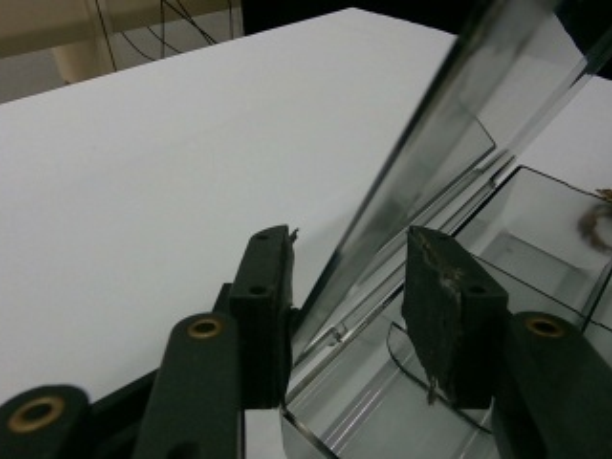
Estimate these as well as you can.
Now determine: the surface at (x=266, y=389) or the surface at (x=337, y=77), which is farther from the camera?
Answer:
The surface at (x=337, y=77) is further.
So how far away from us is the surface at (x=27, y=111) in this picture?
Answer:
Depth: 34.5 cm.
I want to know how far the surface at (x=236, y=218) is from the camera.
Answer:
It's 25.6 cm away.
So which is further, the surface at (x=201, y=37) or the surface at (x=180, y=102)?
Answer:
The surface at (x=201, y=37) is deeper.
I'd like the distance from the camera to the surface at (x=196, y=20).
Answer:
The depth is 128.5 cm.
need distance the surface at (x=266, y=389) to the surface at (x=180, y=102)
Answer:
They're about 34.6 cm apart.
